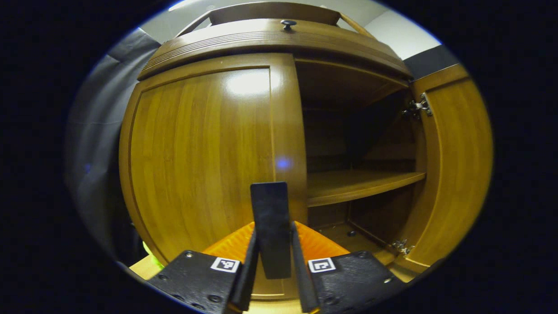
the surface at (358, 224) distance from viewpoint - 44.1 cm
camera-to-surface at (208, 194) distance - 13.3 cm
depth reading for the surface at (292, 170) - 13.9 cm
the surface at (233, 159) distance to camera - 13.6 cm
